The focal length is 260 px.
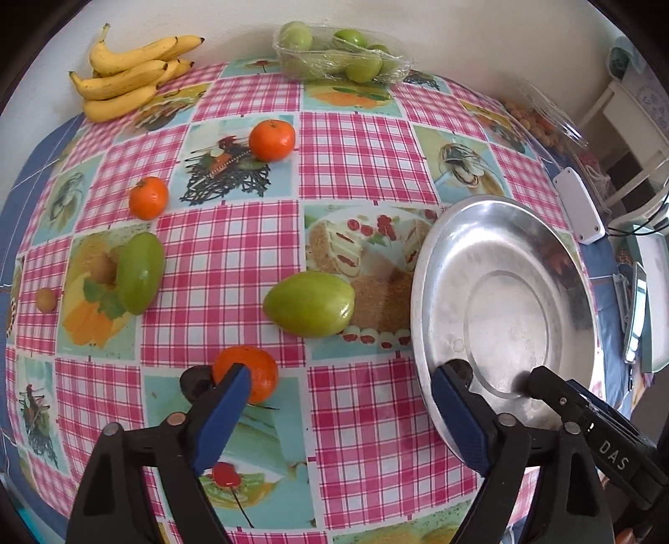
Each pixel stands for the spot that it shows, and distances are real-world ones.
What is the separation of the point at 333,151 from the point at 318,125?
0.043m

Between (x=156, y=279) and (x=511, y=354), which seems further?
(x=511, y=354)

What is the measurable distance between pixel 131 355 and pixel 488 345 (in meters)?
0.277

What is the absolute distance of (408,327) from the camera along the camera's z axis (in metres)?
0.176

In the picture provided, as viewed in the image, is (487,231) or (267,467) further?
(487,231)

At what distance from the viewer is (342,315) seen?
0.464 feet

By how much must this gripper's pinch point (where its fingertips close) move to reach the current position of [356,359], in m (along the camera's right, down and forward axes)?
(0.012, 0.008, 0.034)

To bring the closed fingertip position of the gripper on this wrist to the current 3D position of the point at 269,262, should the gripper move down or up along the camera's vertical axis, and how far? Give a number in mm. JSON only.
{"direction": "up", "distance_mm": 58}

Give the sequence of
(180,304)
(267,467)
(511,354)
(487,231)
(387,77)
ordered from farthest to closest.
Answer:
1. (387,77)
2. (487,231)
3. (511,354)
4. (180,304)
5. (267,467)

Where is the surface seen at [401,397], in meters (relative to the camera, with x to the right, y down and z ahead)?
(0.042, 0.069, 0.161)

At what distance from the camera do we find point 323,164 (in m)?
0.207

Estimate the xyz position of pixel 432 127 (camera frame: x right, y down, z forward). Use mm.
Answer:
(112, -200, 246)

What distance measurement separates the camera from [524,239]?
8.12 inches

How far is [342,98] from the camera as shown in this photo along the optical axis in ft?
0.786

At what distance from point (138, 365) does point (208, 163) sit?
18.2 cm

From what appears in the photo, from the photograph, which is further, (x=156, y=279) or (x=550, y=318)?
(x=550, y=318)

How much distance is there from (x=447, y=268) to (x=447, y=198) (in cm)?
7.6

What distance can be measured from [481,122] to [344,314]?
0.366 metres

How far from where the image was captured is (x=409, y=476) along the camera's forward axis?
0.144 metres

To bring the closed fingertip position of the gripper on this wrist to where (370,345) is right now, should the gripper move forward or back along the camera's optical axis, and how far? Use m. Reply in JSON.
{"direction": "forward", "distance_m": 0.038}

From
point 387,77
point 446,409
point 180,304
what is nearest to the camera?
point 446,409

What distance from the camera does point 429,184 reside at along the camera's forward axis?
0.218m

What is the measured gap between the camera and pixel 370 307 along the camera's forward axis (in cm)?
17.7

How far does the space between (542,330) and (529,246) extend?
0.086 m

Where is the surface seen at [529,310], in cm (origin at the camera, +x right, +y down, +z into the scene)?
(18.2, 1.5, 19.7)

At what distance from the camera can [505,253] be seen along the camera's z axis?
0.680ft

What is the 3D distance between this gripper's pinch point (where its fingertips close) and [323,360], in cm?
3.4
